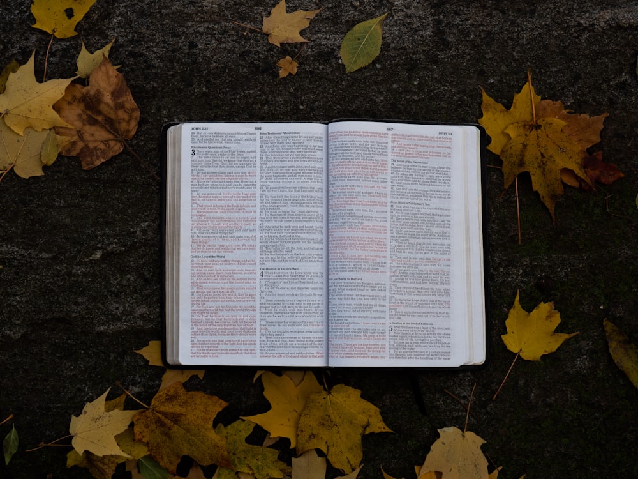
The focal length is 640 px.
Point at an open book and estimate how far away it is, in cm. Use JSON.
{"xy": [323, 243], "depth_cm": 53.8}
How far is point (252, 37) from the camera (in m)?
0.56
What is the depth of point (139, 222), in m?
0.55
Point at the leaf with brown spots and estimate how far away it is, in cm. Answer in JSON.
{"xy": [97, 117], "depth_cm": 54.9}
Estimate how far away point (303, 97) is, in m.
0.56
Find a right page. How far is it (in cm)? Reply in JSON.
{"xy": [404, 246], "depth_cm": 54.0}
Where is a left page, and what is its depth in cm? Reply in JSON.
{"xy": [251, 246], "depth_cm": 54.3}
